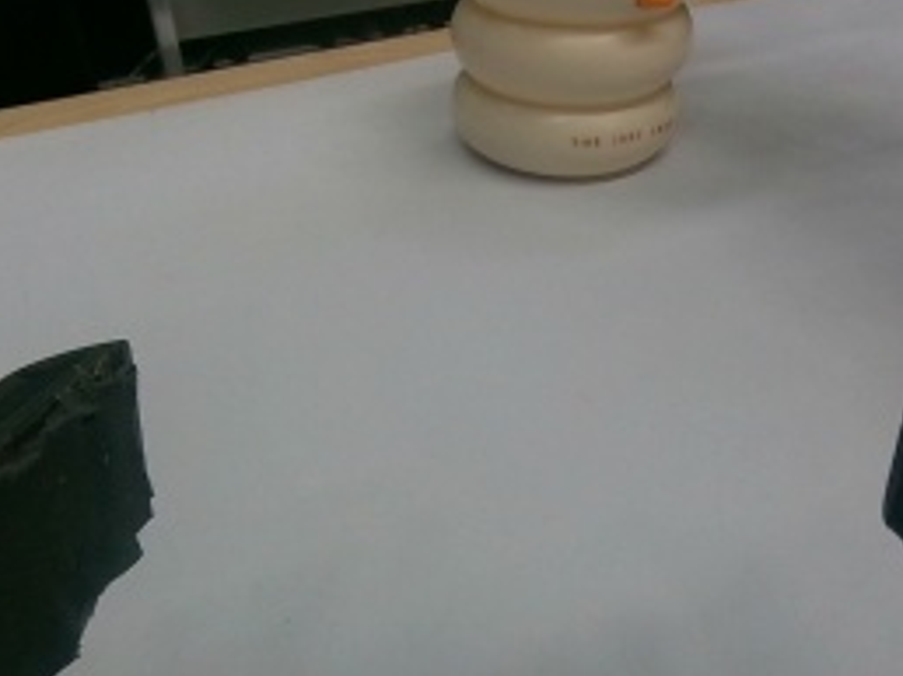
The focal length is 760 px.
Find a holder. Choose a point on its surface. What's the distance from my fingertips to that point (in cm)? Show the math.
Where the fingertips would meet: at (509, 398), depth: about 11.4 cm
Holder: at (575, 85), depth: about 30.0 cm
Forward = object depth - fingertip depth = 30.0 - 11.4 = 18.6 cm
Right of the fingertips: about 4.2 cm
Down from the fingertips: about -11.1 cm
Distance = sqrt(forward^2 + right^2 + down^2) = sqrt(18.6^2 + 4.2^2 + (-11.1)^2) = 22.1 cm
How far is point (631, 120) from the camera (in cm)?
31.5
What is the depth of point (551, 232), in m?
0.300
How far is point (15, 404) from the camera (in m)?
0.071
